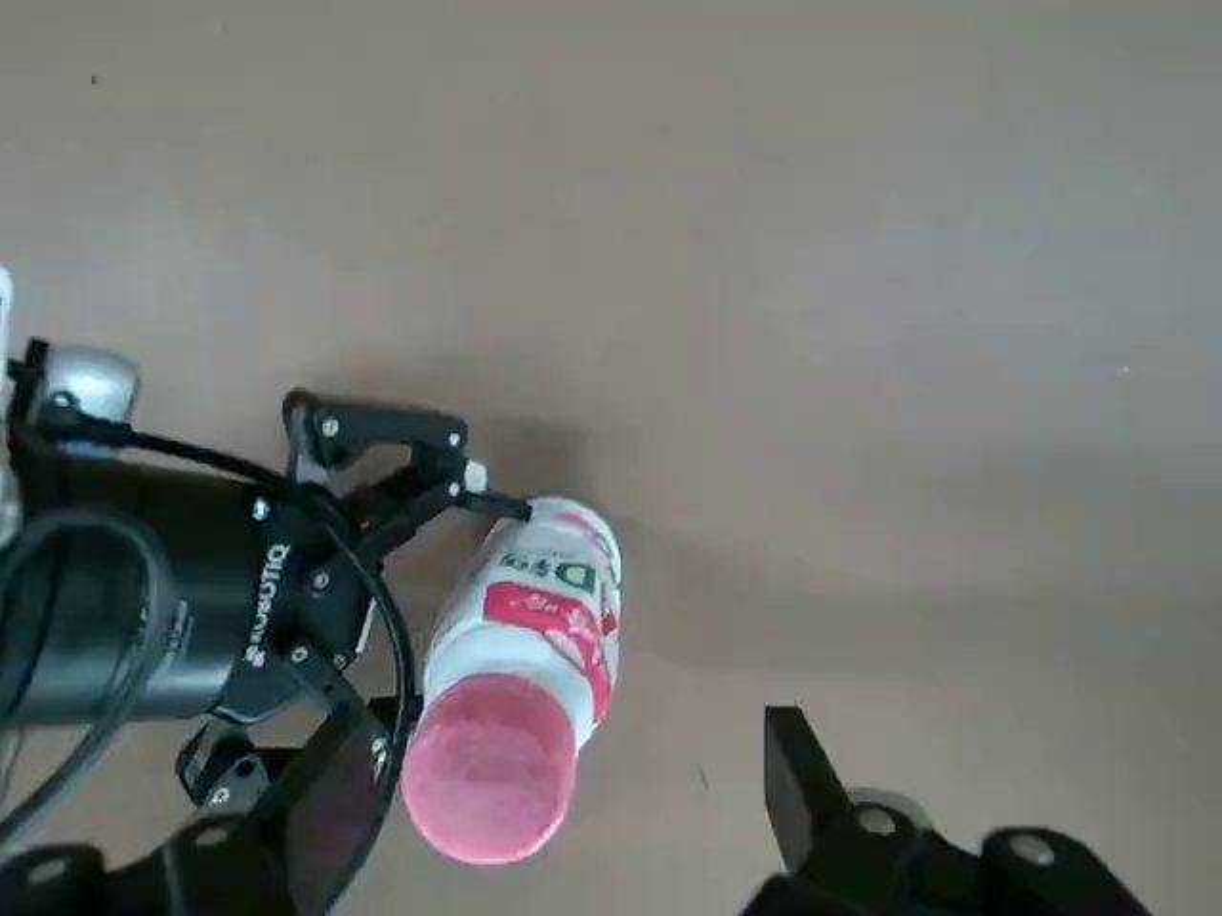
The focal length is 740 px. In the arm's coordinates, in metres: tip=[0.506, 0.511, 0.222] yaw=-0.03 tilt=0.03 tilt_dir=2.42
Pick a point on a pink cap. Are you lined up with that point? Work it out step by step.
Pink cap: at (491, 764)
Going straight down, the gripper lands at: (595, 600)
Offset right in the picture ≈ -0.020 m
Offset up in the picture ≈ -0.019 m
Picture right, in the arm's axes = (cos(yaw), sin(yaw)) = (cos(-0.03), sin(-0.03)) = (1.000, -0.030)
Picture up, in the arm's axes = (-sin(yaw), cos(yaw)) = (0.030, 1.000)
Move = offset right × picture right + offset up × picture up = -0.020 × (1.000, -0.030) + (-0.019) × (0.030, 1.000) = (-0.021, -0.018) m
New position = tip + move = (0.506, 0.511) + (-0.021, -0.018) = (0.485, 0.493) m
Length of the move = √((-0.021)² + (-0.018)²) = 0.028 m
Lined up (within 0.02 m)? 0.028 ≥ 0.02, so no
